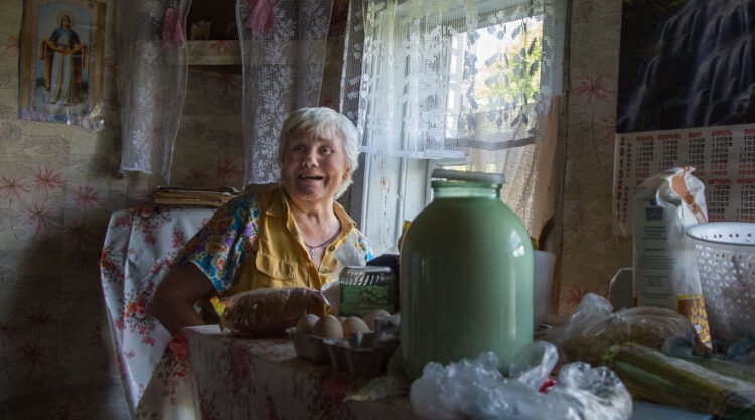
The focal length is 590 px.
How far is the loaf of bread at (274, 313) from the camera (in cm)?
83.0
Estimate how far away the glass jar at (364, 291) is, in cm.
88.5
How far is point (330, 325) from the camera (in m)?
0.693
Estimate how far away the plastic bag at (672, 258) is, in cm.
82.6
